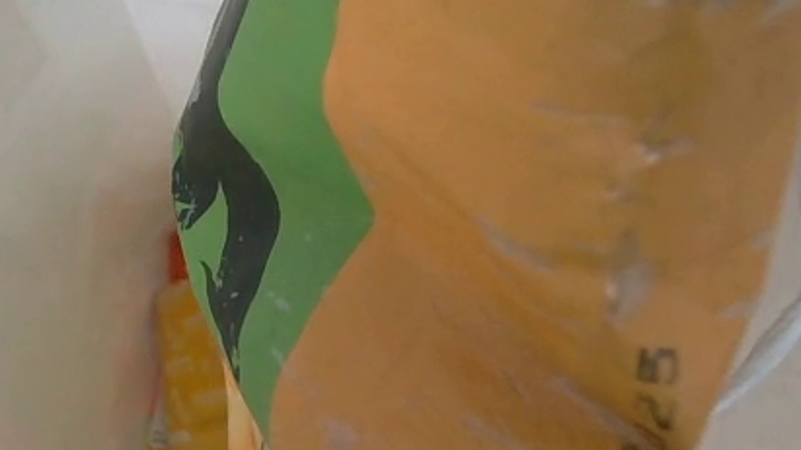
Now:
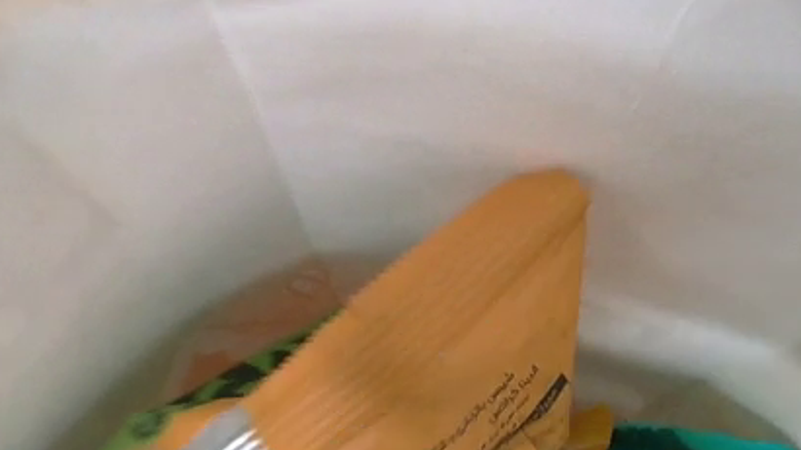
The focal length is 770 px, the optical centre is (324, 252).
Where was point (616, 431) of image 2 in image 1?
hidden
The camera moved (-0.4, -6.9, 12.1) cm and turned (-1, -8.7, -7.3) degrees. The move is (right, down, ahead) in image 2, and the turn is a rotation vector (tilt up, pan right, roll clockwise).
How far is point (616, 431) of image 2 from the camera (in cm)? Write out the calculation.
Same point in image 1: hidden, so can't triangulate
Depth ≈ 22.0 cm
